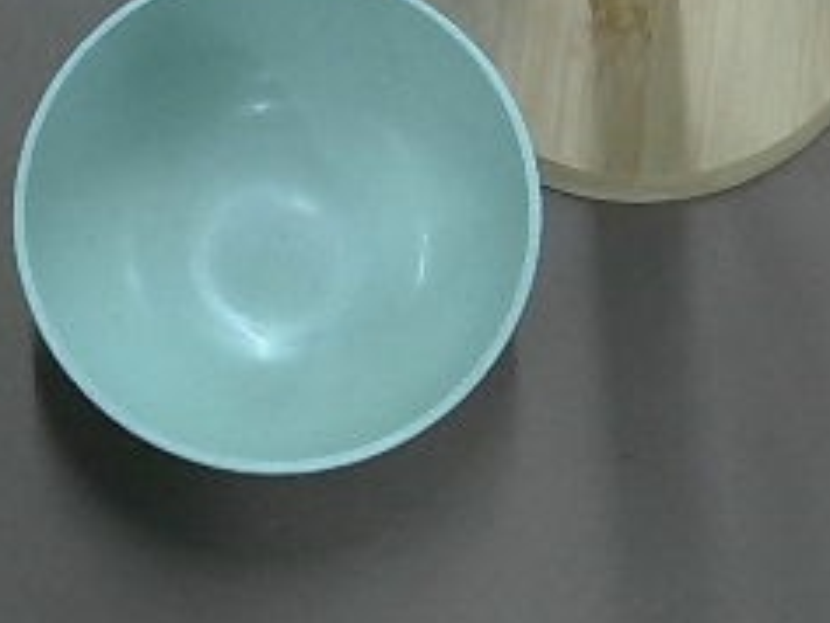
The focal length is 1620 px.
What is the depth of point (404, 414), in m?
0.410
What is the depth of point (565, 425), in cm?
45.6
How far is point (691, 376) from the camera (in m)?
0.457
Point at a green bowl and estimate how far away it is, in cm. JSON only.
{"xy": [278, 187], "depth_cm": 46.8}
